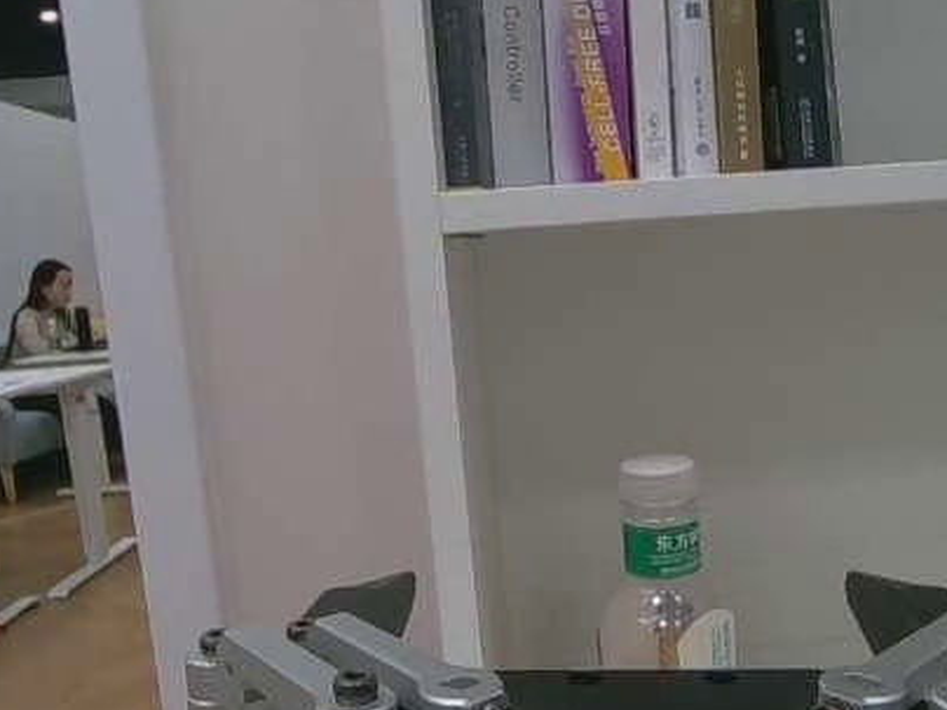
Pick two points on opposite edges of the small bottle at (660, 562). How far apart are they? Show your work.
True size ~ 3.8 cm
Edge pixels: (625, 558), (699, 568)
Apparent size = sqrt((699 - 625)**2 + (568 - 558)**2) = 75 px
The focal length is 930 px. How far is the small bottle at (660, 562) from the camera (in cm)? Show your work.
Depth = focal length * true size / apparent size = 930 * 3.8 / 75 = 47.1 cm
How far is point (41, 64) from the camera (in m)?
5.224
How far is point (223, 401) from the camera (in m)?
0.665
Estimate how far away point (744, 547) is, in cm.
69.9
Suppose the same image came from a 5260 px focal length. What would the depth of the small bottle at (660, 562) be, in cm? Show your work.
Depth = focal length * true size / apparent size = 5260 * 3.8 / 75 = 266.5 cm
